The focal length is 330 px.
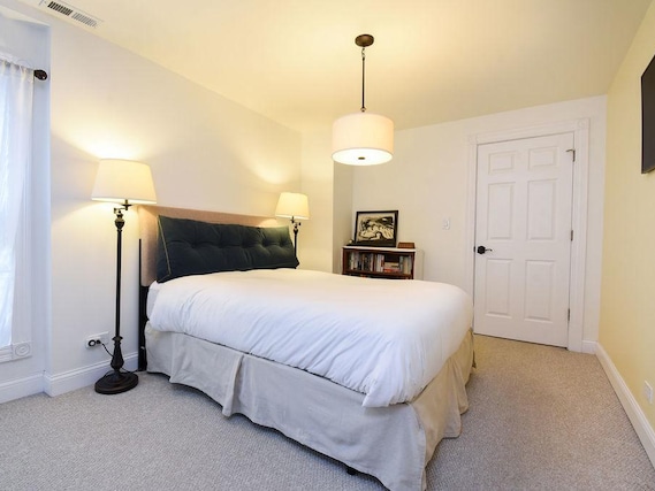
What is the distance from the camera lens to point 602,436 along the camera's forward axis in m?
1.79

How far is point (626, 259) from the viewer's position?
2.27 metres

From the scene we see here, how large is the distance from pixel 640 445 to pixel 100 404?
2941mm

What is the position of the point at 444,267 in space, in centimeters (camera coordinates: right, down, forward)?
(132, 25, 379)

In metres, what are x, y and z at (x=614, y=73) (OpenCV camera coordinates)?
(2.23, -1.35, 2.66)

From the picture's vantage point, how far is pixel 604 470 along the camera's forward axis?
1530 mm

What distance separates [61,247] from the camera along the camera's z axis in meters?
2.02

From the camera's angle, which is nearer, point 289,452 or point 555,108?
point 289,452

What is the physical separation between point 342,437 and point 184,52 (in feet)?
8.88

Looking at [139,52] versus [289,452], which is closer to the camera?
[289,452]

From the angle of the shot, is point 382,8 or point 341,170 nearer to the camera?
point 382,8

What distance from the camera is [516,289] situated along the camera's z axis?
345 centimetres

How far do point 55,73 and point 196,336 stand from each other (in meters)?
1.88

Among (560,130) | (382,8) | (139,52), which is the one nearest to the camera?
(382,8)

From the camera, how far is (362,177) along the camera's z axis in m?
4.32

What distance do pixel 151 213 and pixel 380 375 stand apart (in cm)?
211

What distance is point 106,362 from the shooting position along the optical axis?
2273 millimetres

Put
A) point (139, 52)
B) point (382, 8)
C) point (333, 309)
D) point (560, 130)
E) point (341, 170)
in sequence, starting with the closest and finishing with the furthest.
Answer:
point (333, 309) < point (382, 8) < point (139, 52) < point (560, 130) < point (341, 170)

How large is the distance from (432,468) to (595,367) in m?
2.11

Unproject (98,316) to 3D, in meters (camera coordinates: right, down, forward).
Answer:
(-1.61, 0.50, 2.23)

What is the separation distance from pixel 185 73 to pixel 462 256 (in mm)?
3253

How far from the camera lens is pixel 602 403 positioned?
2.15m

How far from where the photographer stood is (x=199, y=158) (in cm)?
290
